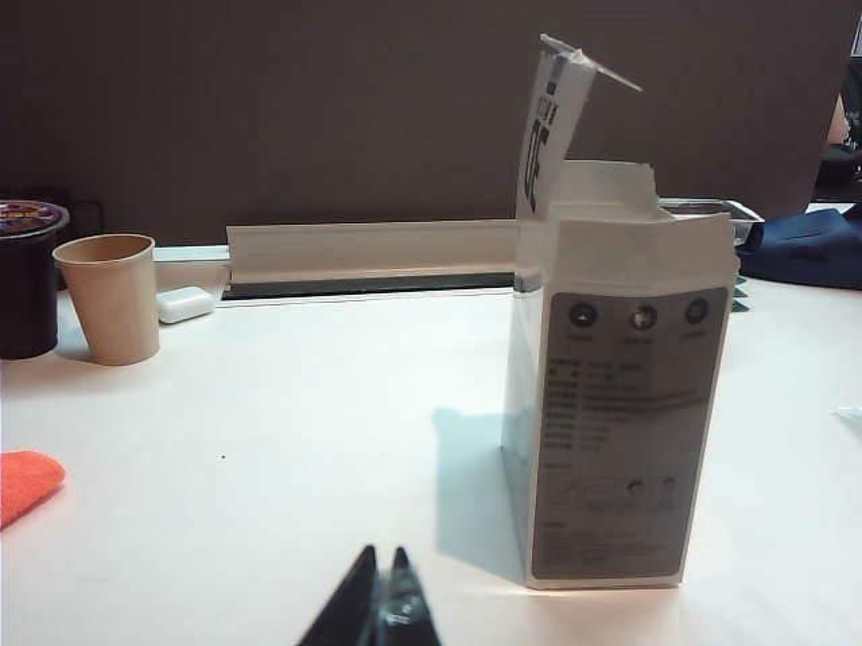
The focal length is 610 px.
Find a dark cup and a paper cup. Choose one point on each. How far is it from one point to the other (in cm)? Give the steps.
Dark cup: at (31, 225), depth ≈ 47.5 cm
Paper cup: at (109, 269), depth ≈ 46.5 cm
Offset in the image plane ≈ 7.5 cm
Depth offset = 47.5 − 46.5 = 1.0 cm
Distance = √(offset in the image plane² + depth offset²) = √(7.5² + 1.0²) = 7.6 cm
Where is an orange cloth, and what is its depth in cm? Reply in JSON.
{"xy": [31, 474], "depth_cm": 34.9}
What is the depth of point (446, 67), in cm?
69.5
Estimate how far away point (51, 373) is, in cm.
49.2
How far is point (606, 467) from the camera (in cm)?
27.2
